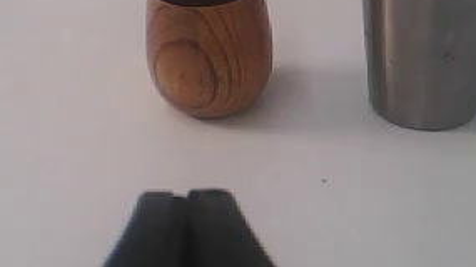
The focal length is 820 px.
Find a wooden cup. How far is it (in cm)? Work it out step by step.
Pixel: (211, 39)
Opposite edges: (146, 40), (271, 40)
Apparent size = 271 − 146 = 125 px
Actual size ≈ 6.9 cm
Distance = focal length × actual size / apparent size = 820 × 6.9 / 125 = 45.3 cm
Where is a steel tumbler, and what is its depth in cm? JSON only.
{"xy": [436, 5], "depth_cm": 39.8}
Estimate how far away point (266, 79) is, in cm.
46.2
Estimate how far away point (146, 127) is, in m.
0.466
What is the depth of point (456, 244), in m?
0.366
